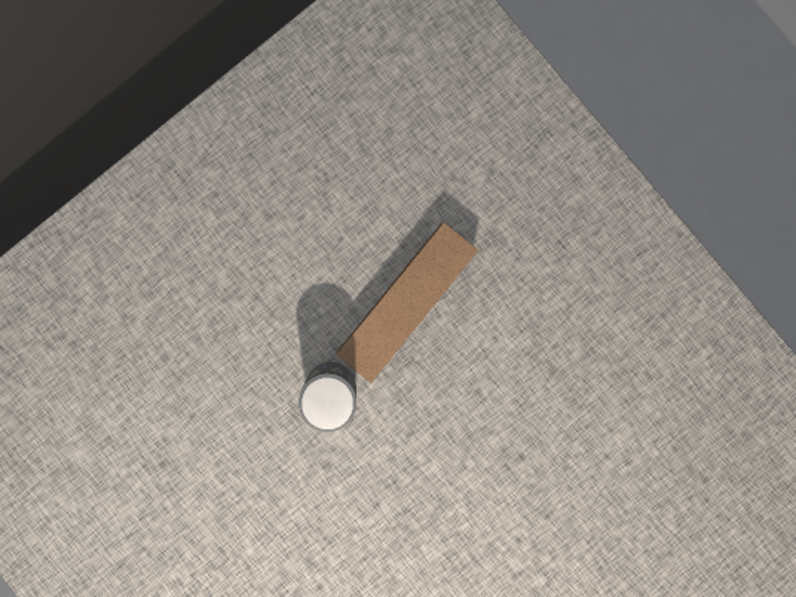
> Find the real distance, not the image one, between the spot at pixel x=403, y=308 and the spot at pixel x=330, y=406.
15.8 cm.
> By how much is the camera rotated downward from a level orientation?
86 deg.
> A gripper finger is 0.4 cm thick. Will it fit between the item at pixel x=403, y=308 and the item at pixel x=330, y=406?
Yep.
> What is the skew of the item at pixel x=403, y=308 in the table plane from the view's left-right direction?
51 deg.
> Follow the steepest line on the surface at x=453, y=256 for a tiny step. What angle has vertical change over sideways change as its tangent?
0 deg.
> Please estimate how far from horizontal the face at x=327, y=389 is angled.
0 deg.
